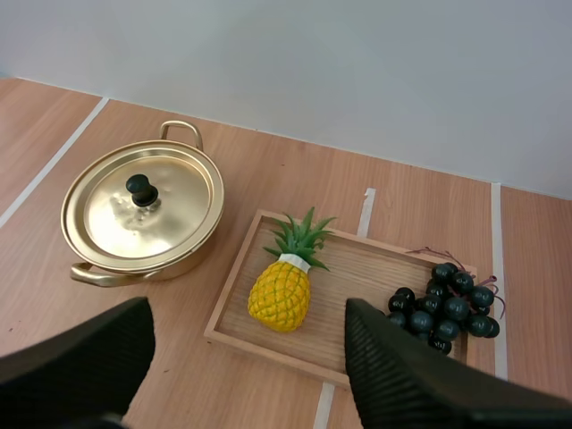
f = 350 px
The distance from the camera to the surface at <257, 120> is 50.8 centimeters.
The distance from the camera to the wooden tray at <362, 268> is 39.6 centimeters.
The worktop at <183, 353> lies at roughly 35.5 centimeters from the camera.
